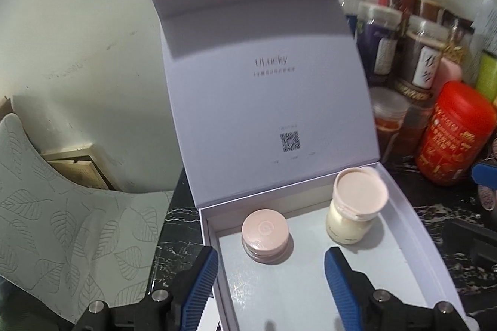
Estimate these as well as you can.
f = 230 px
**The low pink-lidded jar — how wide is it in reality (centimetres)? Tell me briefly.**
Somewhere near 5.1 centimetres.

**What distance separates the white box from the camera (centimetres)? Tell me briefly.**
The depth is 21.1 centimetres.

**Please determine how far apart the wide pink cap near (358, 207) and the low pink-lidded jar near (266, 235) are. Give it in centimetres. Tell me briefly.**
About 9.8 centimetres.

**The wide pink cap — depth (centimetres)? Tell me briefly.**
Looks like 21.1 centimetres.

